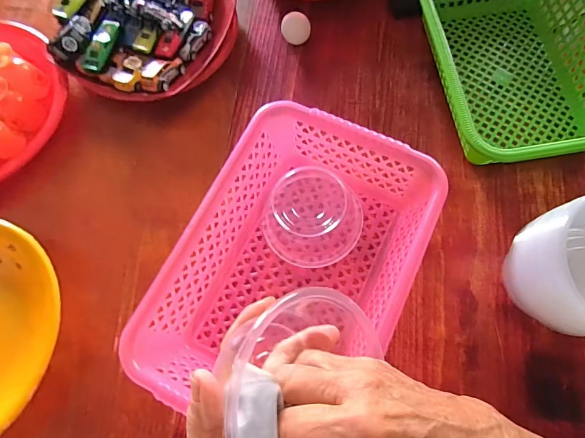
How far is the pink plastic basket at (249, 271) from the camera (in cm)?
37.2
